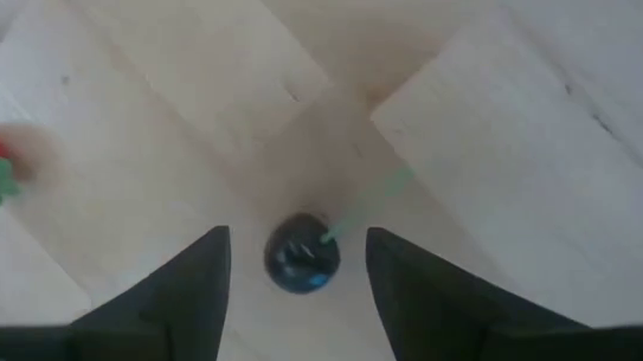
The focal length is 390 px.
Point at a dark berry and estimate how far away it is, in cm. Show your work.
Location: (300, 253)
Endpoints: (274, 282), (327, 229)
Apparent span = √((327 − 274)² + (282 − 229)²) = 75 px
Physical span ≈ 2.4 cm
Distance = focal length × physical span ÷ apparent span = 390 × 2.4 ÷ 75 = 12.5 cm
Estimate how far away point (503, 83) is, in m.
0.105
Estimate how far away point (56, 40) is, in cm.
13.8
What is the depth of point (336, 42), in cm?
11.4
